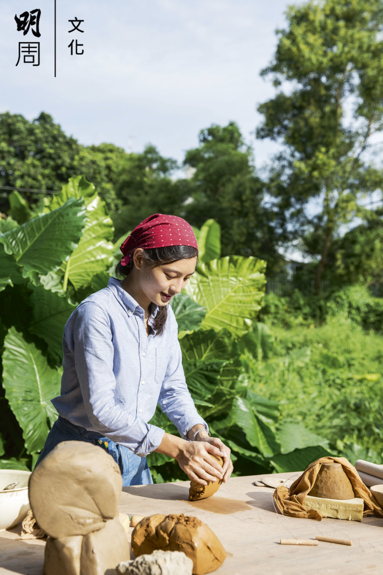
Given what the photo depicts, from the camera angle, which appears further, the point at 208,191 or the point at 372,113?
the point at 208,191

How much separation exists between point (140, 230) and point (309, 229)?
36.1 ft

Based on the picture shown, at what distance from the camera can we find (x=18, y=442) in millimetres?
2551

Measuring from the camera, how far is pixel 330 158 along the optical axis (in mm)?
11006

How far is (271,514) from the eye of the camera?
126 centimetres

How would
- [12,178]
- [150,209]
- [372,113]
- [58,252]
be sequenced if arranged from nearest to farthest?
[58,252], [372,113], [150,209], [12,178]

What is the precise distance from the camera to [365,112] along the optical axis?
1109 cm

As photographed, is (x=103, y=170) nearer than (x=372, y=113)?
No

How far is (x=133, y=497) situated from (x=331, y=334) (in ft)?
23.3

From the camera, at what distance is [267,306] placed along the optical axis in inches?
443

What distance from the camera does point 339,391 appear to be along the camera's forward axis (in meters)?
5.02

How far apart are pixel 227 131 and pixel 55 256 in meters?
15.3

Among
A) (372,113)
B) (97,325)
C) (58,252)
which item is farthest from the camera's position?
(372,113)

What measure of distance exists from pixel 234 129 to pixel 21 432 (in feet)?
51.8

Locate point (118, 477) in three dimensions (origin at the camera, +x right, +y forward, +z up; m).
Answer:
(-0.14, 0.93, -0.35)

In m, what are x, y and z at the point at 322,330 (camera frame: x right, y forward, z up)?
(2.24, 8.49, -0.74)

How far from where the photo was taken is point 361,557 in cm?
102

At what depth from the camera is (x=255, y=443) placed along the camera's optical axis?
2.57 meters

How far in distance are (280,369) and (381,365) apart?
5.41 feet

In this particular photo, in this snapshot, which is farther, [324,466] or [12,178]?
[12,178]

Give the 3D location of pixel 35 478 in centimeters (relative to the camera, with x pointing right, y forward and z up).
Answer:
(-28, 90, -34)

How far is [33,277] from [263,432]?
146cm

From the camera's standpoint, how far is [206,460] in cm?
124
